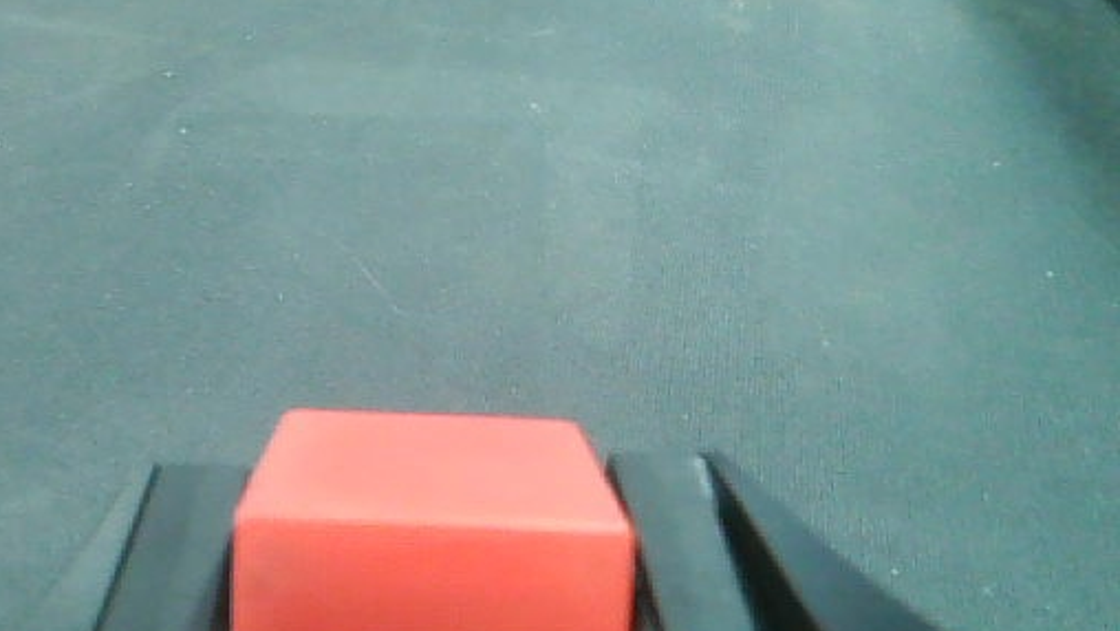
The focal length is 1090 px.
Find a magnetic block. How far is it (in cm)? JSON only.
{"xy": [437, 563], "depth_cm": 9.0}
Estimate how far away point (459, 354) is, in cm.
50.5
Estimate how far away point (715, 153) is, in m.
0.636
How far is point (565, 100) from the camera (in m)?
0.684
